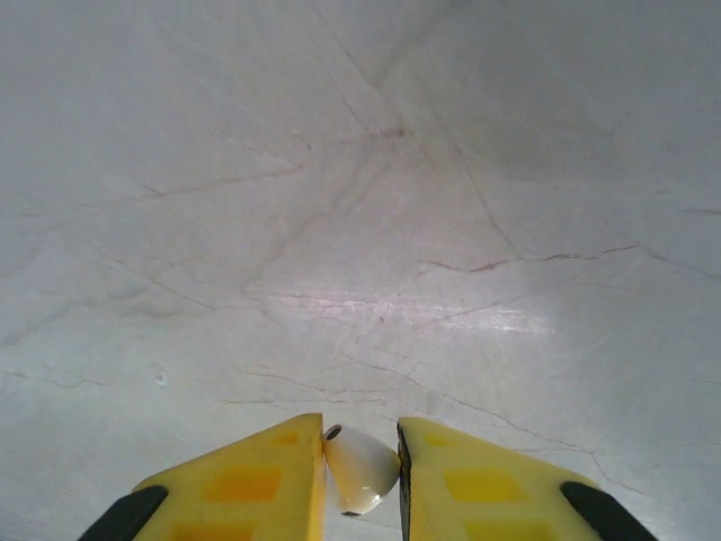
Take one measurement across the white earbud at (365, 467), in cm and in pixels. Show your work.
Physical span ~ 1.5 cm
Endpoints: (354, 430), (376, 504)
Span in the image = sqrt((376 - 354)**2 + (504 - 430)**2) = 77 px
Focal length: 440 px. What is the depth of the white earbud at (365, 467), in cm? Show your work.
Distance from the camera = focal length * physical span / span in the image = 440 * 1.5 / 77 = 8.6 cm
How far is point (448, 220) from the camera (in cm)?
14.9
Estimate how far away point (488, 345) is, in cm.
16.4
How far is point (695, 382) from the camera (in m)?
0.15
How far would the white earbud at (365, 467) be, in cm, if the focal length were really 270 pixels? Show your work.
Distance from the camera = focal length * physical span / span in the image = 270 * 1.5 / 77 = 5.3 cm
